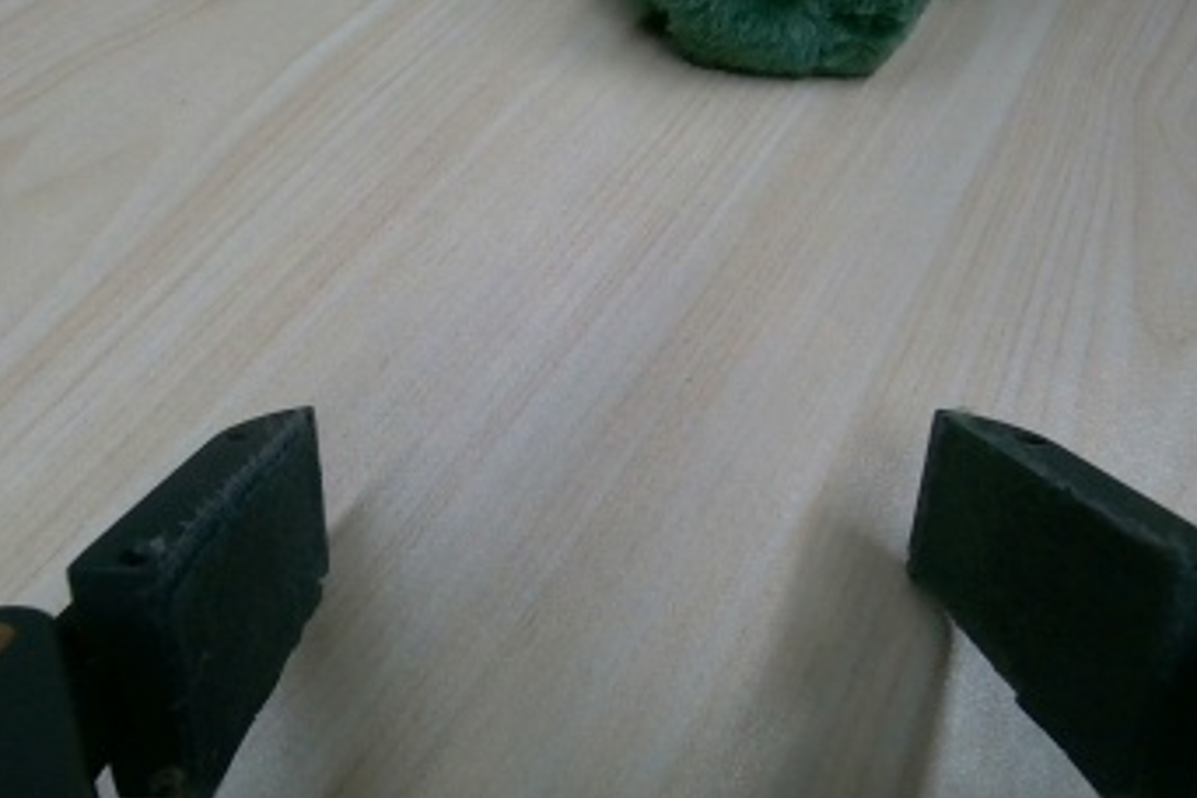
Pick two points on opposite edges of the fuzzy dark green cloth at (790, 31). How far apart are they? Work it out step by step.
Real span ≈ 4.5 cm
Edges: (666, 31), (911, 31)
Apparent span = 911 − 666 = 245 px
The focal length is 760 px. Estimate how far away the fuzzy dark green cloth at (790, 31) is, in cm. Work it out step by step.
Distance from the camera = focal length × real span ÷ apparent span = 760 × 4.5 ÷ 245 = 14.0 cm
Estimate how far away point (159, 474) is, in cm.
11.0
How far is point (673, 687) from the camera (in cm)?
9.7
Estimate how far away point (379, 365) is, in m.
0.119
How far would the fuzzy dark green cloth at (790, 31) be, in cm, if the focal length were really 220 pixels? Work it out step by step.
Distance from the camera = focal length × real span ÷ apparent span = 220 × 4.5 ÷ 245 = 4.0 cm
